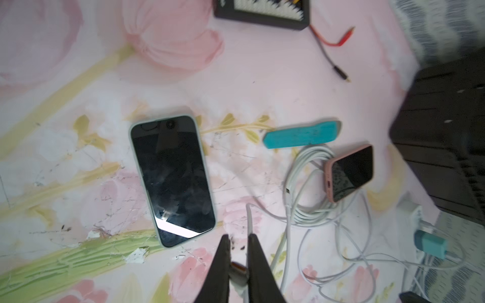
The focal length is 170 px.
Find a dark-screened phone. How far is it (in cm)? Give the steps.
Position in the image: (173, 181)
Edge pixels: (160, 119), (189, 239)
Span in pixels = √((189 − 160)² + (239 − 119)²) = 123 px
Real span ≈ 14.6 cm
Depth = focal length × real span / span in pixels = 170 × 14.6 / 123 = 20.2 cm
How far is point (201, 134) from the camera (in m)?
0.224
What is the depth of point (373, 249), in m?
0.412
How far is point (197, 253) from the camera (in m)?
0.237
